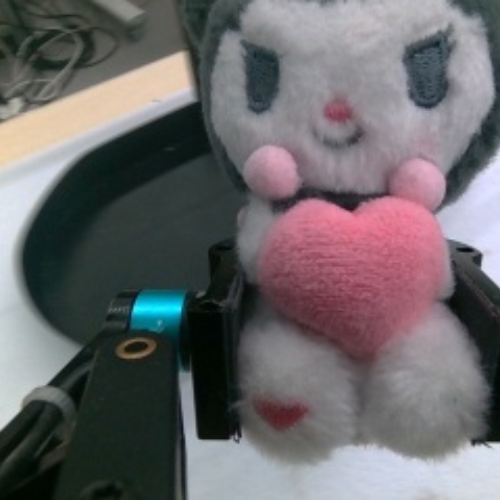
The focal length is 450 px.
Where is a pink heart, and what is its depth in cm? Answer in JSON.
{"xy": [353, 269], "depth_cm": 5.6}
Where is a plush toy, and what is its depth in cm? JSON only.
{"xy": [355, 88], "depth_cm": 6.2}
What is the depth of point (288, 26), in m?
0.063
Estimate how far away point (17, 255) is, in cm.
25.3
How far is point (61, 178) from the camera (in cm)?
28.0
